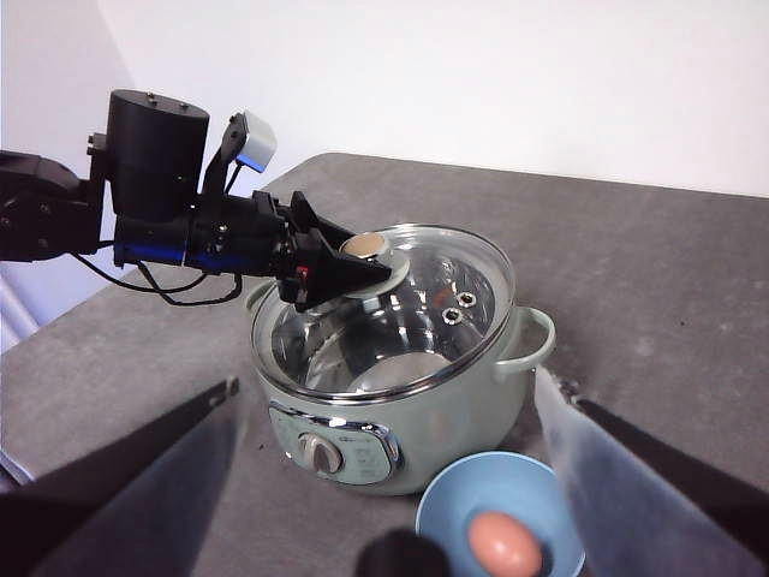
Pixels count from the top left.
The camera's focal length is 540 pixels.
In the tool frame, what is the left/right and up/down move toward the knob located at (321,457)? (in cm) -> 5.6 cm to the left, 20.4 cm down
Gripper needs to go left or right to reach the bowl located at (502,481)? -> Right
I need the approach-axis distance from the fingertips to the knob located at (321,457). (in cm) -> About 23.0 cm
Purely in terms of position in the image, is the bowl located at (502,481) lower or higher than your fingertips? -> Lower
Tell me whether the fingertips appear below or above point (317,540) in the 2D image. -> Above
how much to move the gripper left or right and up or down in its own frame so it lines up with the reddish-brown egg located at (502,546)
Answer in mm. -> 78 mm to the right, 241 mm down
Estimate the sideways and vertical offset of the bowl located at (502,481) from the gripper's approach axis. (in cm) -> 8.7 cm to the right, 22.7 cm down
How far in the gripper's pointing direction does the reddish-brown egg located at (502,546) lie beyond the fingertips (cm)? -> About 18.0 cm
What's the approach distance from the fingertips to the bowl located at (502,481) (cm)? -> About 23.0 cm
